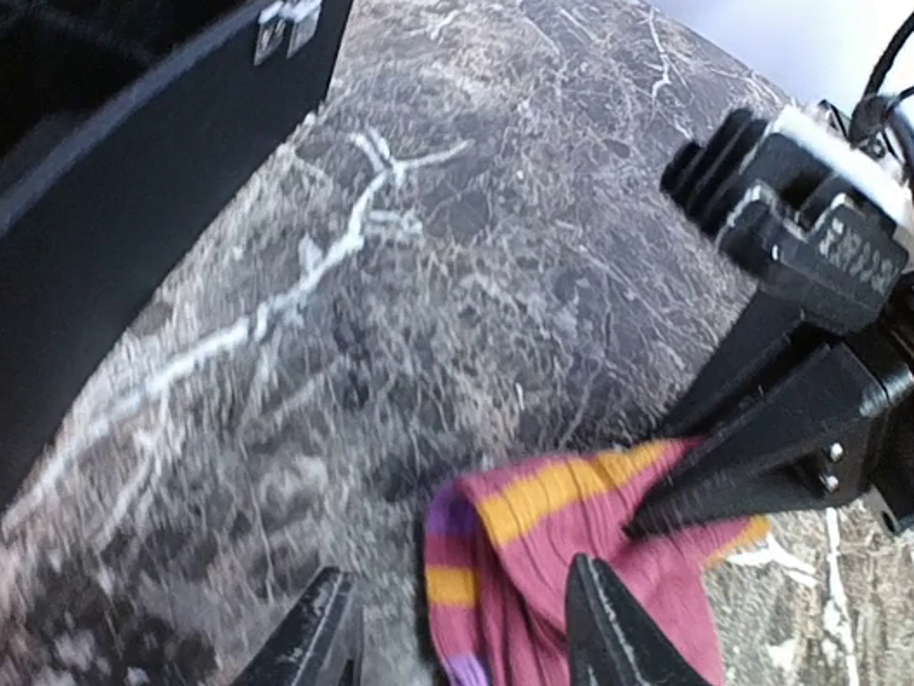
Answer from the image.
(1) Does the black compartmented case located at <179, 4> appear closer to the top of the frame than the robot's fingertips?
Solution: yes
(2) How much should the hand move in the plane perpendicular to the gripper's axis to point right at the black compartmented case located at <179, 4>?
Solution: left by 11.8 cm, up by 10.3 cm
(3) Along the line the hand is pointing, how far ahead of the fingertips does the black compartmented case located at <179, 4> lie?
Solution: 17.9 cm
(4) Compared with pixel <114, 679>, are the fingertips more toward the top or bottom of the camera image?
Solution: top
